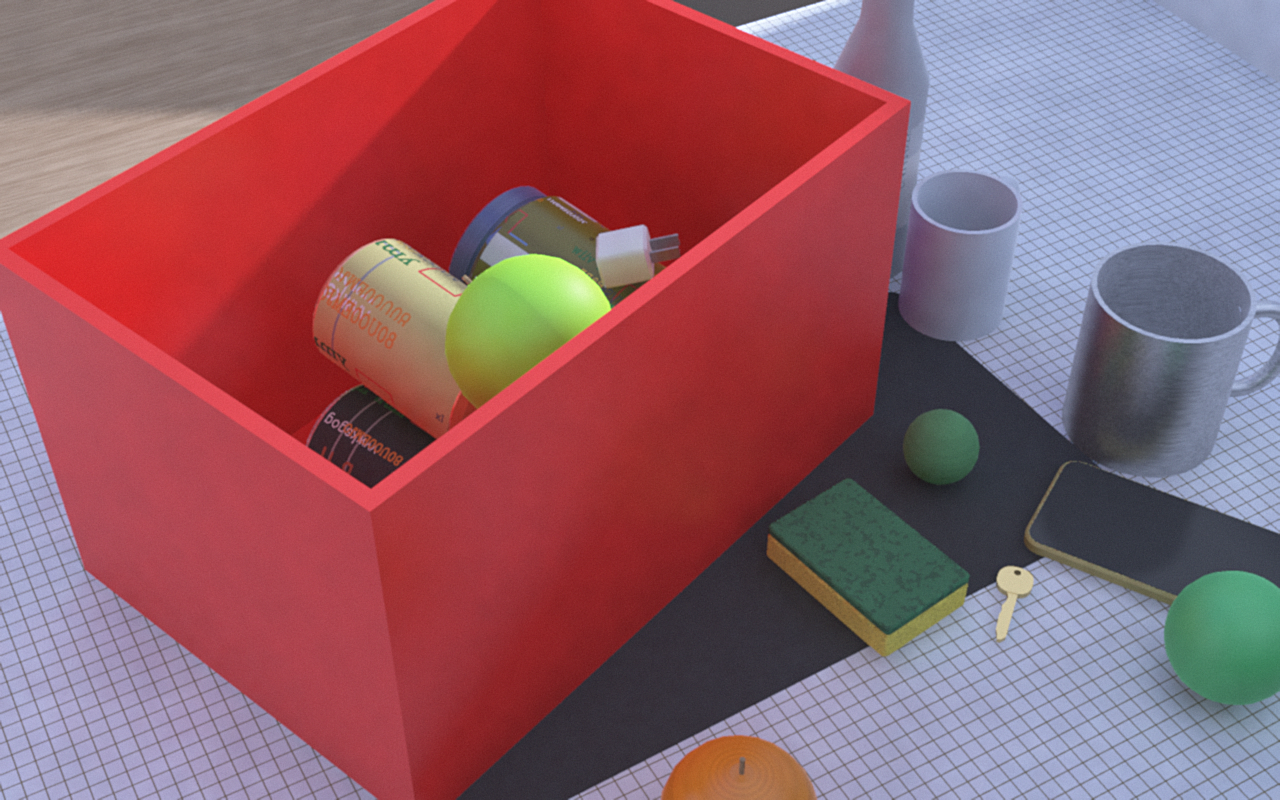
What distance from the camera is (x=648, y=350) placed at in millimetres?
792

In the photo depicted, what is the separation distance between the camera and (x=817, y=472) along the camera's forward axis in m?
1.00

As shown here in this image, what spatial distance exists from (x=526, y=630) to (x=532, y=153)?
1.229ft

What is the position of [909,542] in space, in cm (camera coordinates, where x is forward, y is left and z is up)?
(92.9, -14.4, -7.6)

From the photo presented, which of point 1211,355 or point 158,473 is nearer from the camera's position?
point 158,473

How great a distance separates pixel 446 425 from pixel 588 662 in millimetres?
142

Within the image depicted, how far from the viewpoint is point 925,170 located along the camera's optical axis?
1.23m

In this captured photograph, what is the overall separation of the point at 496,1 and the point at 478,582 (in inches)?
15.14

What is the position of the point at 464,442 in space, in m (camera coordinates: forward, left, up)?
(0.707, 0.072, -0.017)

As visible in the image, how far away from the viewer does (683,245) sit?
1058mm

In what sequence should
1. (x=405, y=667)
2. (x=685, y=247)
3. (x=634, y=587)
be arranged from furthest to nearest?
(x=685, y=247)
(x=634, y=587)
(x=405, y=667)

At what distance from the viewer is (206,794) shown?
0.84m

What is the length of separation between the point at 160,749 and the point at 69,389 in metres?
0.19

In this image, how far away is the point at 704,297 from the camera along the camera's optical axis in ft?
2.66

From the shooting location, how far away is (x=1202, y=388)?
3.134 feet

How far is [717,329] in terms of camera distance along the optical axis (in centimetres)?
83.5
